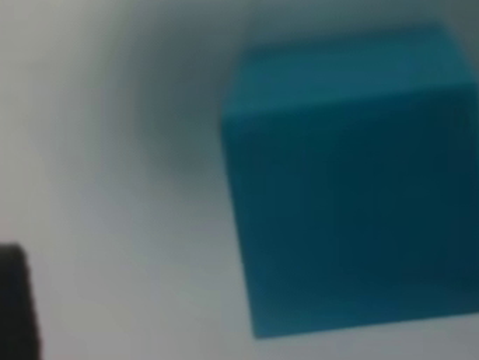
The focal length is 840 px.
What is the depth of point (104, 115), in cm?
15.2
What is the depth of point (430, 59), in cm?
13.5
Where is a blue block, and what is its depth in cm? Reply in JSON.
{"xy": [355, 150], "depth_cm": 12.4}
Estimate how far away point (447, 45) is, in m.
0.14
